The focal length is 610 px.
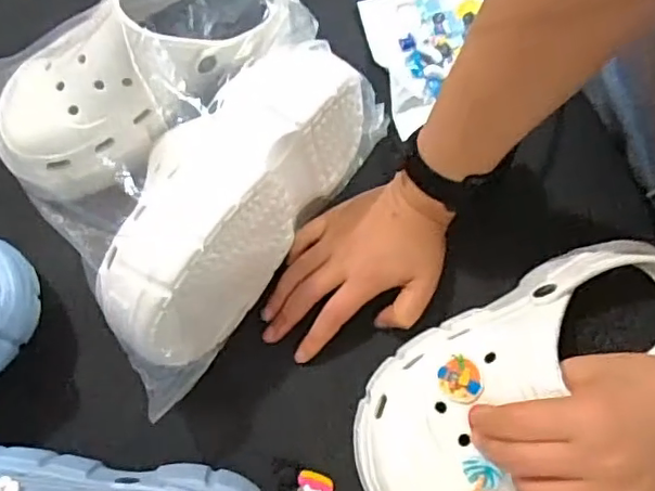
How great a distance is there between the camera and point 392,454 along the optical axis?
1.302 ft

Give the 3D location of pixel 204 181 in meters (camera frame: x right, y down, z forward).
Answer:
(-0.082, -0.042, 0.395)

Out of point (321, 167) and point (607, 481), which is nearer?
point (607, 481)

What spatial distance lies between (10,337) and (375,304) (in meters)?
0.27

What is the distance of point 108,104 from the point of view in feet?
1.38

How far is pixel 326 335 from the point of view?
17.93 inches

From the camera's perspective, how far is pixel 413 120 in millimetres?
531

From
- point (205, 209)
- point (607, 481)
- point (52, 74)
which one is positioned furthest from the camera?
point (52, 74)

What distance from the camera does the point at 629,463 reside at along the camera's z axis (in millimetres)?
315

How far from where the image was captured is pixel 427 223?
1.496ft

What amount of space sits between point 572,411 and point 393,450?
12.1 cm

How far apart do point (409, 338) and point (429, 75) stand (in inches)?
8.91

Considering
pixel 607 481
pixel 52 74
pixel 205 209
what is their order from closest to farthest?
pixel 607 481, pixel 205 209, pixel 52 74

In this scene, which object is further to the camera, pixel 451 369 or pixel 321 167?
pixel 321 167

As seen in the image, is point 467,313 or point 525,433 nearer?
point 525,433

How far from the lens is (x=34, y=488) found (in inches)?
13.76

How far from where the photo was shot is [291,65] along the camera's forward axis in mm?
443

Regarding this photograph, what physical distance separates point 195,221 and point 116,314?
3.24 inches

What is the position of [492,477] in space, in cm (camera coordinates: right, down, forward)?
(9.8, 13.9, 38.0)

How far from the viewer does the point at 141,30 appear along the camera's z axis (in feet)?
1.29

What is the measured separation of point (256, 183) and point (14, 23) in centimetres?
30.1

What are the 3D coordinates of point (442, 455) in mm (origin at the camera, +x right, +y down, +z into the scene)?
(70, 130, 388)

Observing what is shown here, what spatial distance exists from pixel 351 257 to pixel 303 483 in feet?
0.55
